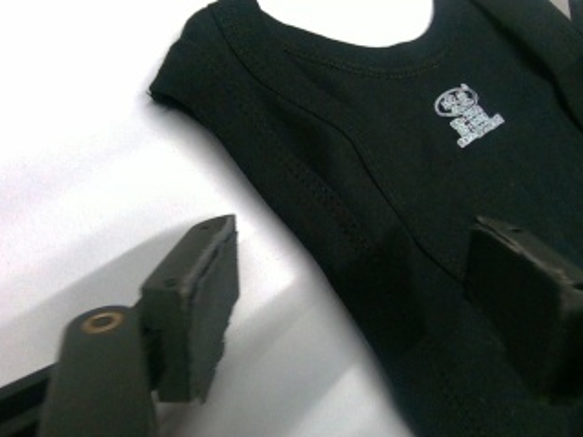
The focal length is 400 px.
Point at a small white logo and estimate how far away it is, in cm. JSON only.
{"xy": [469, 113], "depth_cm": 15.9}
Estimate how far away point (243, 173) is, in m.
0.12
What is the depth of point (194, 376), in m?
0.07
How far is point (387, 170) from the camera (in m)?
0.14
